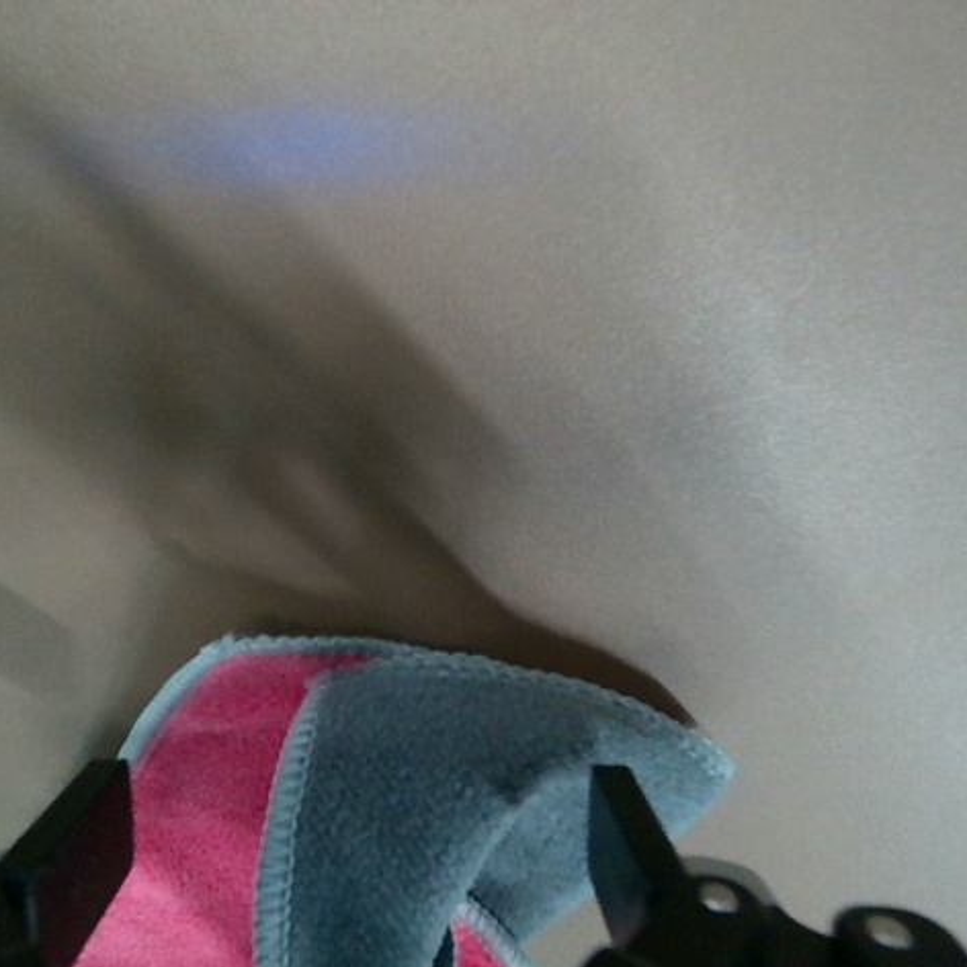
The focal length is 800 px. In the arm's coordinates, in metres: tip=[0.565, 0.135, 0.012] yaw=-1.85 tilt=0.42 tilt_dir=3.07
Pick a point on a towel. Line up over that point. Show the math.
Towel: at (375, 802)
Spot straight below the gripper: (368, 783)
Gap right in the image: about 0.000 m
Gap up in the image: about 0.018 m, ignoring height (the point only appears below the landing spot because of the viewpoint)
Image right, in the arm's axes = (cos(yaw), sin(yaw)) = (cos(-1.85), sin(-1.85)) = (-0.276, -0.961)
Image up, in the arm's axes = (-sin(yaw), cos(yaw)) = (0.961, -0.276)
Move = gap right * image right + gap up * image up = 0.000 * (-0.276, -0.961) + 0.018 * (0.961, -0.276) = (0.017, -0.005) m
Goal = tip + move = (0.565, 0.135) + (0.017, -0.005) = (0.582, 0.130) m
Distance to move = sqrt(0.017^2 + (-0.005)^2) = 0.018 m
Already lined up (within 0.02 m)? 0.018 < 0.02, so yes
